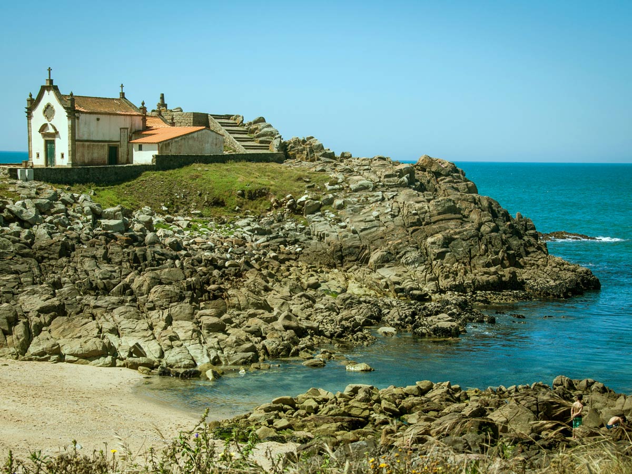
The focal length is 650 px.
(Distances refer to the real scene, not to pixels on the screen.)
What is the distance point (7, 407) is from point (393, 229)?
27.4 m

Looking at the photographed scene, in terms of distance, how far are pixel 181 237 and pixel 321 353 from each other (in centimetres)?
1374

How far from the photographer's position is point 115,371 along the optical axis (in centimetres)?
2669

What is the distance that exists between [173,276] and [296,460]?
1993cm

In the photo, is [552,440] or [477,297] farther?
[477,297]

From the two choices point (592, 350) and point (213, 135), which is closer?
point (592, 350)

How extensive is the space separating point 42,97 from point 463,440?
43.5 metres

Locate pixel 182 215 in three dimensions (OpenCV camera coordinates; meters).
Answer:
(-9.34, -1.49, 45.66)

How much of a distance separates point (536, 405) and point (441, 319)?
14.4 metres

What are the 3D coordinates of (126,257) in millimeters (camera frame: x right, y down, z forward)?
(-9915, 1059, 34094)

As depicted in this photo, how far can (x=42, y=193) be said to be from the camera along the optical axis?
39062 millimetres

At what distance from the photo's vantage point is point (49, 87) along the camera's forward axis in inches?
1929

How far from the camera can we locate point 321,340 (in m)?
31.6

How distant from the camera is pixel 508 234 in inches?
1811

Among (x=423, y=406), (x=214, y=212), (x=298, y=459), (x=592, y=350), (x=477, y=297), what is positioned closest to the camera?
(x=298, y=459)

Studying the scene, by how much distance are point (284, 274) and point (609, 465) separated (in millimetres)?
27941

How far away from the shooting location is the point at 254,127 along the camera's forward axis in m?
66.1

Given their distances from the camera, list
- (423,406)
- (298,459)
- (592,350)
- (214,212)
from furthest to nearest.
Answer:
(214,212)
(592,350)
(423,406)
(298,459)

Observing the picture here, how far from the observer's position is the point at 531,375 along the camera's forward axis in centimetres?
2739

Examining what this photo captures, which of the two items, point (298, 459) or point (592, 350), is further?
point (592, 350)

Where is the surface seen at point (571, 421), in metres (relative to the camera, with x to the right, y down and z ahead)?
(7.91, 5.73, 20.25)

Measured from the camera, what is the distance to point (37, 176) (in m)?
42.0

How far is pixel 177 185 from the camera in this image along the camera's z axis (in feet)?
161
